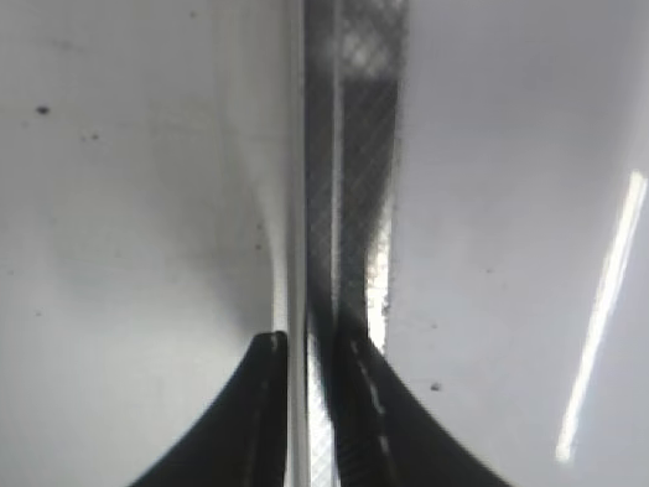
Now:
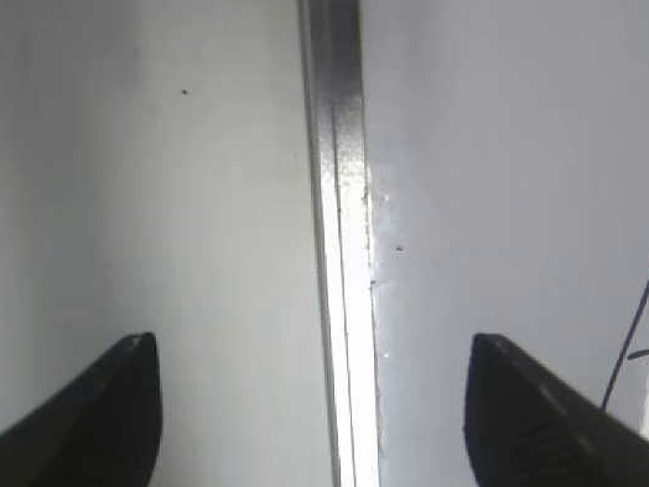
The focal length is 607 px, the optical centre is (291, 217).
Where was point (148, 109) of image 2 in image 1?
out of view
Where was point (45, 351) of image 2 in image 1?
out of view
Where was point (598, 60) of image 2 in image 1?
out of view
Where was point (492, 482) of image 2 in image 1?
on the gripper
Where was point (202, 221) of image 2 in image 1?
[108, 347]
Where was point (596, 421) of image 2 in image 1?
on the gripper
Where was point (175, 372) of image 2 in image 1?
out of view
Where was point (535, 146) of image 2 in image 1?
out of view
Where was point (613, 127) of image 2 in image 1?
out of view
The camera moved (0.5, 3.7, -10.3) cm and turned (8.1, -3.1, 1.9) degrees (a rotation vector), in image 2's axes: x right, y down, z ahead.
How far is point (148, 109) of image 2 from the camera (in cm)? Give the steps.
In image 1: out of view, so can't triangulate
Depth ~ 19.1 cm
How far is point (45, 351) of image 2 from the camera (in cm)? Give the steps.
In image 1: out of view, so can't triangulate
Depth ~ 21.5 cm
